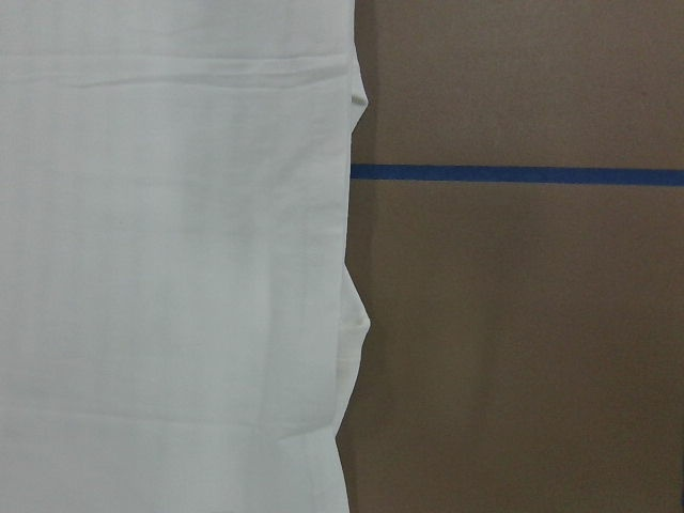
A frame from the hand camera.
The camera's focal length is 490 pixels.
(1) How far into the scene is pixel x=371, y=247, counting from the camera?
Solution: Depth: 32.1 centimeters.
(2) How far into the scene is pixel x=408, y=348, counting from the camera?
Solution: Depth: 31.4 centimeters.
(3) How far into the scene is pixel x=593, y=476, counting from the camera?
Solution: Depth: 29.5 centimeters.
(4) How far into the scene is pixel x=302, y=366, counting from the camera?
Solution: Depth: 31.6 centimeters.
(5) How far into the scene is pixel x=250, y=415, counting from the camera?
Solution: Depth: 31.9 centimeters.
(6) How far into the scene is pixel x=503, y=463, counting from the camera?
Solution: Depth: 30.2 centimeters.
